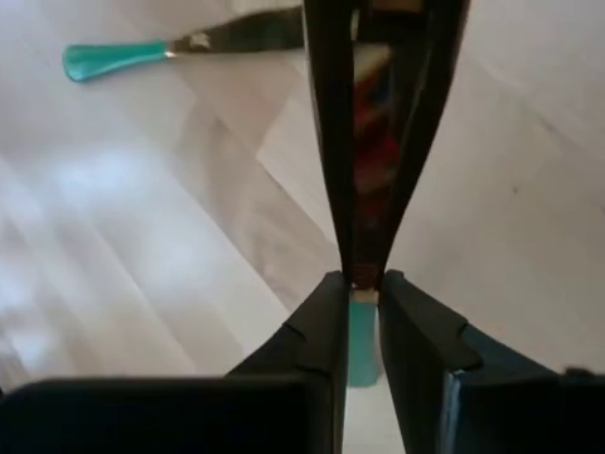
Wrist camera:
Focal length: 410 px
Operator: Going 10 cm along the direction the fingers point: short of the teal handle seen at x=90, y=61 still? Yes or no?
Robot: Yes
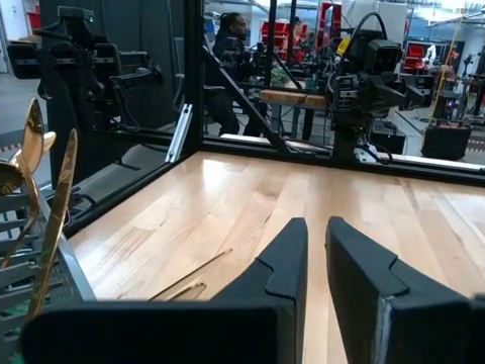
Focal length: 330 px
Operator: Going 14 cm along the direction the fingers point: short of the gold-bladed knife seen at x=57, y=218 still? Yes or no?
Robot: No
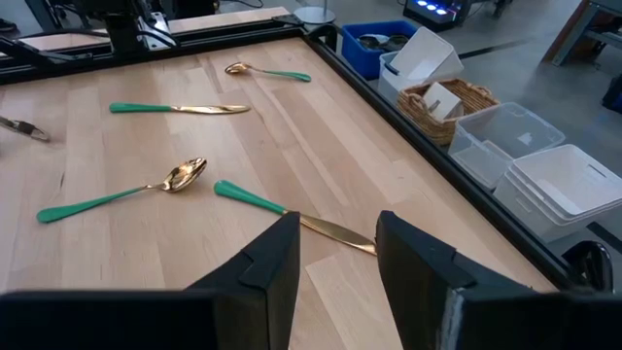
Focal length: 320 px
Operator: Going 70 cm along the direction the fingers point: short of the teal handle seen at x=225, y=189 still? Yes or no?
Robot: No
